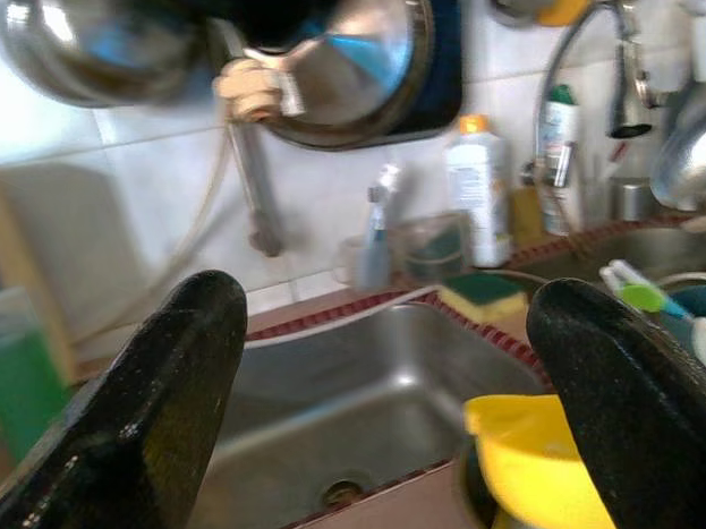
the point at column 617, row 203 z-depth (millimetres): 817
the point at column 601, row 169 camera distance (millimetres): 833
real distance the point at column 657, row 452 to the point at column 617, row 203 (millimetres): 880
distance from camera to the point at column 657, row 452 (millimetres): 64
the point at column 105, row 342 camera range (millimetres): 628
the point at column 87, row 368 camera distance (millimetres): 597
the point at column 87, row 368 distance from the point at column 256, row 238 (millimetres): 280
